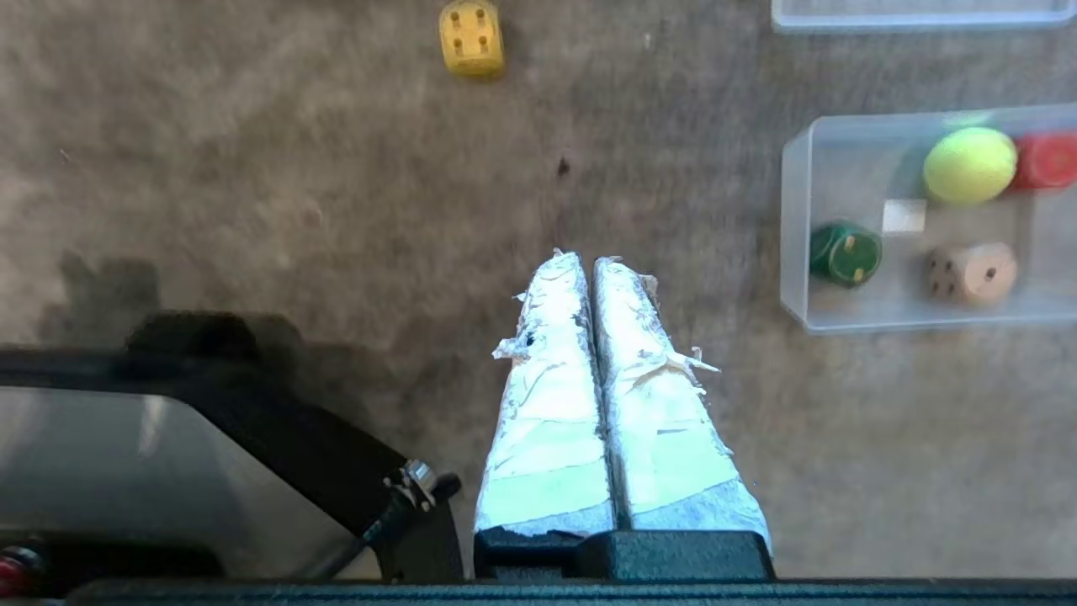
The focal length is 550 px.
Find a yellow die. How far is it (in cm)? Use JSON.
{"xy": [469, 26], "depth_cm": 46.5}
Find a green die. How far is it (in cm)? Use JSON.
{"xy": [846, 247], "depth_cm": 48.2}
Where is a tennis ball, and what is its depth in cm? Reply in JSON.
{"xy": [970, 167], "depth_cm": 46.9}
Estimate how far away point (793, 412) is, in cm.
56.1
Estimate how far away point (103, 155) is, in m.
0.54
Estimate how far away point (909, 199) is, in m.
0.52
